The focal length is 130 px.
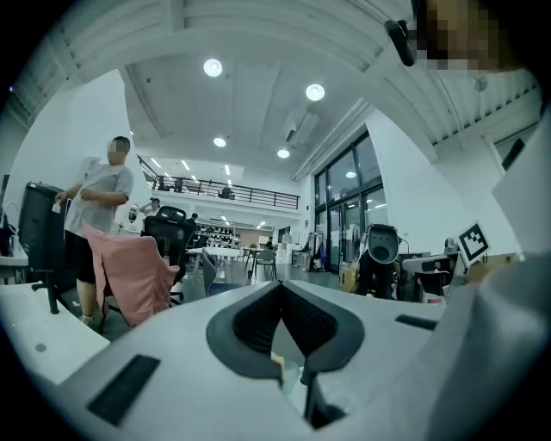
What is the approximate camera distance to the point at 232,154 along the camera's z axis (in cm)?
609.2

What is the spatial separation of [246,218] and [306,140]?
4675 mm

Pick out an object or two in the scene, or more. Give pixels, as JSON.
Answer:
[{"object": "toothbrush", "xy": [274, 357]}, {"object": "cup", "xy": [290, 375]}]

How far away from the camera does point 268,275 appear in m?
3.576

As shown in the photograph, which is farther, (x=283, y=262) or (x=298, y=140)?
(x=283, y=262)

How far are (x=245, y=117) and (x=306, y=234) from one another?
5.676 meters

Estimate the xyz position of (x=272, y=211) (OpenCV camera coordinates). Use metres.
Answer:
(-0.231, -0.305, 6.291)

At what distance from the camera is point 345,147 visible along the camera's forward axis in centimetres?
410.4

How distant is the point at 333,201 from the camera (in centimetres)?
458.4

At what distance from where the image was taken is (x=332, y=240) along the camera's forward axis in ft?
14.674

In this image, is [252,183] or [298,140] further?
[252,183]

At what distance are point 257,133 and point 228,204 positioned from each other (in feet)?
11.677

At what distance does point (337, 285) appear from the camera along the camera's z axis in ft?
8.944

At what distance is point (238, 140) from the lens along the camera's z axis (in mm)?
5633

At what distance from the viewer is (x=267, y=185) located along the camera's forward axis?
6.641 metres

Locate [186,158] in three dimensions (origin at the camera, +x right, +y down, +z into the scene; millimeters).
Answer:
(-4907, -3228, 5821)

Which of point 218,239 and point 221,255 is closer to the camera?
point 221,255

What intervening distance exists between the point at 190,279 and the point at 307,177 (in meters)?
6.224
